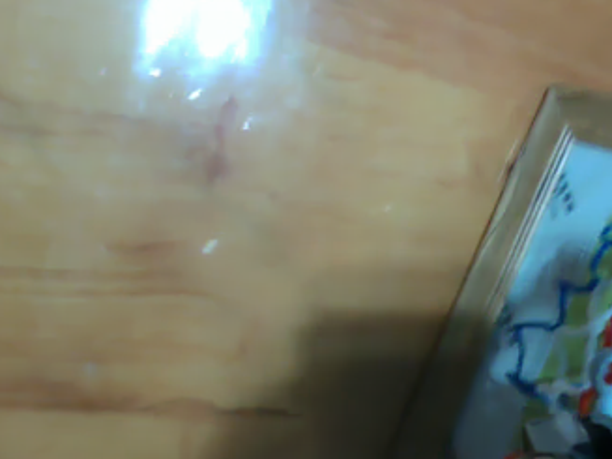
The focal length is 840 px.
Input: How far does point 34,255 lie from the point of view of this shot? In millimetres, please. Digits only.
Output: 490
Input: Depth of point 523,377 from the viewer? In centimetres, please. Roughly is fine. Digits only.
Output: 45
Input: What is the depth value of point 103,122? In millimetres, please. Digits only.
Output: 484
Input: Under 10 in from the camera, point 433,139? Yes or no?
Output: No.
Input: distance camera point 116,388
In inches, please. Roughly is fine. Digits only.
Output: 20
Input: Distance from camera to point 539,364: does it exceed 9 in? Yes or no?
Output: Yes.
